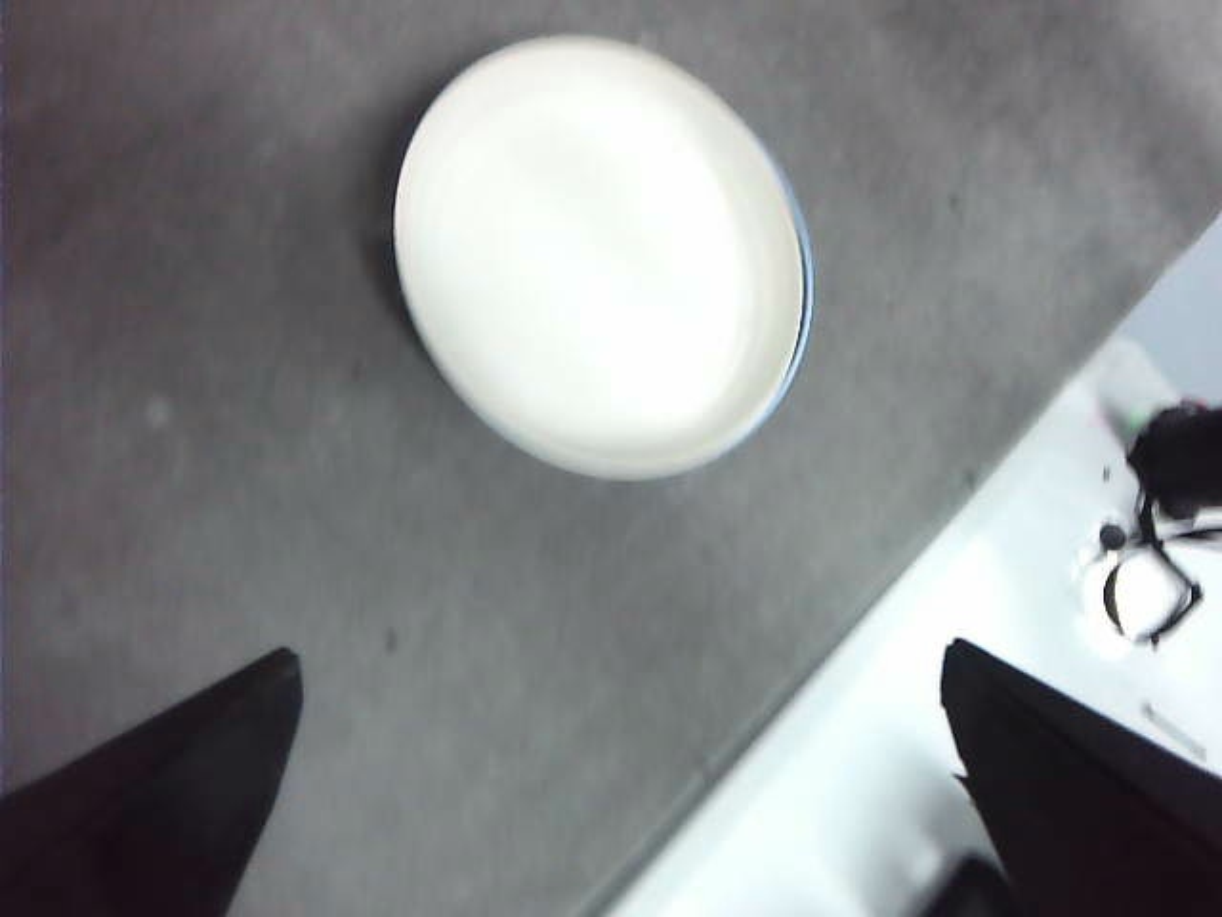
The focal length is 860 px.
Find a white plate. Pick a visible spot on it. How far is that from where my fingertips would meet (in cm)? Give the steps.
Where the fingertips would meet: pixel (632, 667), depth ≈ 12.3 cm
White plate: pixel (604, 256), depth ≈ 42.2 cm
Forward = object depth - fingertip depth = 42.2 - 12.3 = 29.9 cm
Right of the fingertips ≈ -1.1 cm
Down from the fingertips ≈ -12.8 cm
Distance = √(forward² + right² + down²) = √(29.9² + (-1.1)² + (-12.8)²) = 32.5 cm
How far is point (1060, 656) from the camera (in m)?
0.488
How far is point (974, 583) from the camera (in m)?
0.477
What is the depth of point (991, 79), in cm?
52.4
